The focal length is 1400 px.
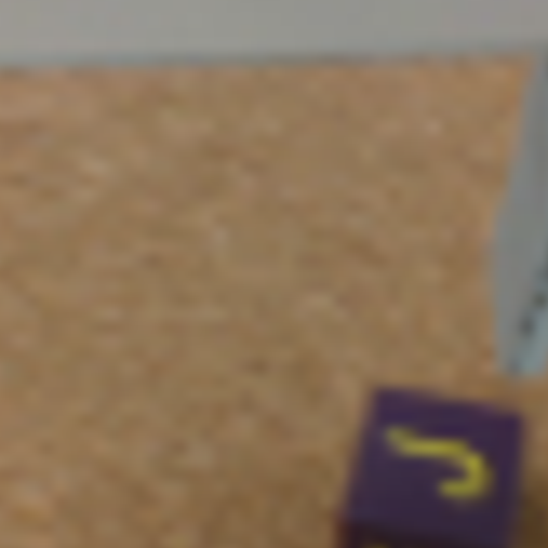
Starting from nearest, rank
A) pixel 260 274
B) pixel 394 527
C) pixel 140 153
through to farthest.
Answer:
pixel 394 527 → pixel 260 274 → pixel 140 153

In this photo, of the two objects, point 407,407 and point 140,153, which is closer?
point 407,407

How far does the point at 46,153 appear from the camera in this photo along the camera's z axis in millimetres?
405

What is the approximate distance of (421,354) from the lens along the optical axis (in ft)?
1.174

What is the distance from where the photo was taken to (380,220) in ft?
1.260

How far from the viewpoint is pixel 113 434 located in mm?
349

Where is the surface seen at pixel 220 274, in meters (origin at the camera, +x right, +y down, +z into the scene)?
(-0.014, 0.000, 0.376)

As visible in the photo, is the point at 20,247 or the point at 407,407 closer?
the point at 407,407

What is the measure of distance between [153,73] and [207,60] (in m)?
0.017

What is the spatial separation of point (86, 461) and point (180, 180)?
0.300 feet

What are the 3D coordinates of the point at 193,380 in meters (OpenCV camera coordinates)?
(-0.020, 0.027, 0.357)

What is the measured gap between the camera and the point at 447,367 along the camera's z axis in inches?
13.98

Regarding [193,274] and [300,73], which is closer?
[193,274]

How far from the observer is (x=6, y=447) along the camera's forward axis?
0.348 m

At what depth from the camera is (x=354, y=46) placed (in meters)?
0.418

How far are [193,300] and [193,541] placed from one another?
7.0 cm

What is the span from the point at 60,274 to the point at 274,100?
0.275ft

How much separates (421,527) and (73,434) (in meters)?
0.099

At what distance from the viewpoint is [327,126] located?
405 mm

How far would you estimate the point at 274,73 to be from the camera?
0.418 metres

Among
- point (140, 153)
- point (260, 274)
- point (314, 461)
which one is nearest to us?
point (314, 461)

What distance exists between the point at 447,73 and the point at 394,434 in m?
0.145

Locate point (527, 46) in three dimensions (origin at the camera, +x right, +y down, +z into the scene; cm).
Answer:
(7.4, -6.7, 41.7)
